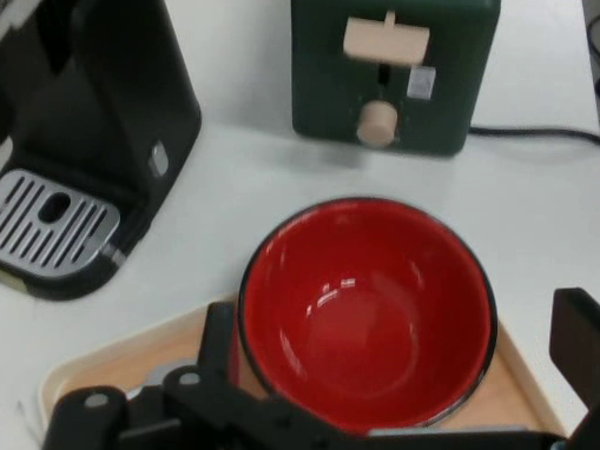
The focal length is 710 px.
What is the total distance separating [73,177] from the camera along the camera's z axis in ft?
1.721

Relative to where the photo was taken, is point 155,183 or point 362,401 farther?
point 155,183

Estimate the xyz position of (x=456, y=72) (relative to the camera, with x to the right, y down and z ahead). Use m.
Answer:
(0.101, -0.099, 0.470)

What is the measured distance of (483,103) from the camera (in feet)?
1.926

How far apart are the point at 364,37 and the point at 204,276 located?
202 mm

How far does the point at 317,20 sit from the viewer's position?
17.81 inches

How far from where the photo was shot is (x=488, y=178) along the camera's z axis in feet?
1.807

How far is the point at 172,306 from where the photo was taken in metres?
0.501

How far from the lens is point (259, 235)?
1.736 feet

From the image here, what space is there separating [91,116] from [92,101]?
1.7 centimetres

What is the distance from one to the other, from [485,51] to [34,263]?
0.332 meters

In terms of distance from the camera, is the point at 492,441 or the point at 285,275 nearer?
the point at 492,441

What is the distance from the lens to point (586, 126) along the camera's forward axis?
1.879 feet

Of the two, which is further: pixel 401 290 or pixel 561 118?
pixel 561 118

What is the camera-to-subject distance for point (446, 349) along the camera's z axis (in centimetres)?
45.0

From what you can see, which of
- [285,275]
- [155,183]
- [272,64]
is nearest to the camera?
[285,275]

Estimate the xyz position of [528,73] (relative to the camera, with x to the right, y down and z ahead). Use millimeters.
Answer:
(188, -125, 602)

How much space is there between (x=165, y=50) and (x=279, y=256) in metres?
0.162

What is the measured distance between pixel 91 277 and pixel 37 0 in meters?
0.206

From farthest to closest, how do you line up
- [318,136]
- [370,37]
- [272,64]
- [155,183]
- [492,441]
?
[272,64], [318,136], [155,183], [370,37], [492,441]

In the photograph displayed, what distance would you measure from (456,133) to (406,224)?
0.102 m

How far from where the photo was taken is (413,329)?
1.556 ft

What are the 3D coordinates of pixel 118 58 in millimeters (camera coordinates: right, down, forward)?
(-109, -100, 427)
